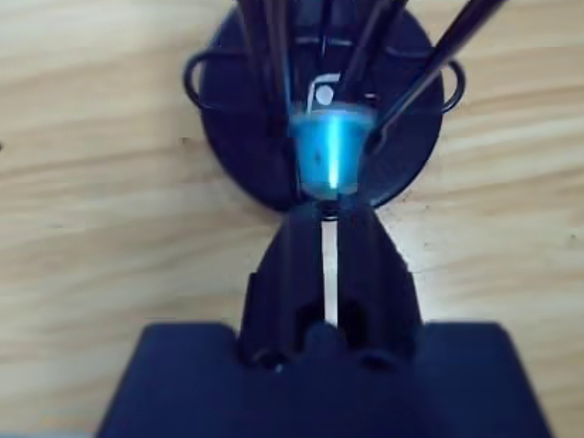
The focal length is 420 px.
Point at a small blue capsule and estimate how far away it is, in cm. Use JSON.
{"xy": [330, 149], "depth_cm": 15.7}
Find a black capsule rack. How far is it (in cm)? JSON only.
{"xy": [241, 128], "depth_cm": 18.8}
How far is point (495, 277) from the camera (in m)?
0.20
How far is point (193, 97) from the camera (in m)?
0.17
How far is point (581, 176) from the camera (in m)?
0.21
